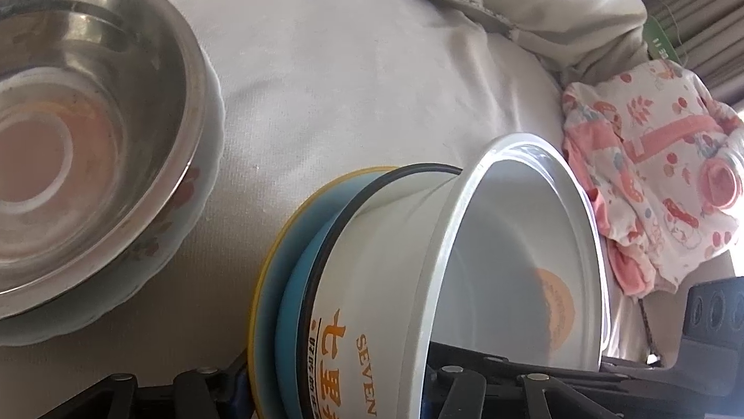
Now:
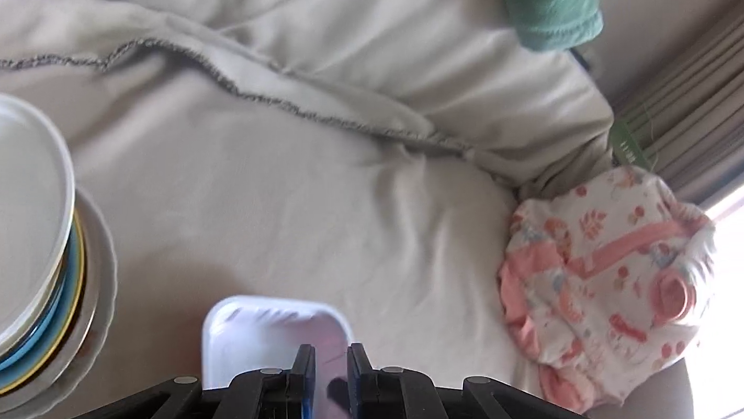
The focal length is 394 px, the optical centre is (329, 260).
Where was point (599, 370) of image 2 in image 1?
[658, 253]
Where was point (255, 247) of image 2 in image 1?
[357, 89]
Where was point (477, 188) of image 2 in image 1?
[529, 66]
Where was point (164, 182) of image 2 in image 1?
[241, 19]
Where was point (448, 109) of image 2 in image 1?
out of view
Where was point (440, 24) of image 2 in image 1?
out of view
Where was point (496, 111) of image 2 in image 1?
out of view
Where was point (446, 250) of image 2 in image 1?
[522, 117]
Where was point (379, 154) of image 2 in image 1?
[443, 19]
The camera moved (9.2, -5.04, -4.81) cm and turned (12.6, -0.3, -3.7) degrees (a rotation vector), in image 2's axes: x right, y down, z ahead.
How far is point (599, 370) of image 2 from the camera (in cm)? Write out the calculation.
Same point in image 1: (658, 253)
Lens distortion: too large to triangulate
Depth ≈ 47.7 cm
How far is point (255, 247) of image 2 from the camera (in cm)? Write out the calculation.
Same point in image 1: (357, 89)
Lens distortion: too large to triangulate
Depth ≈ 33.7 cm
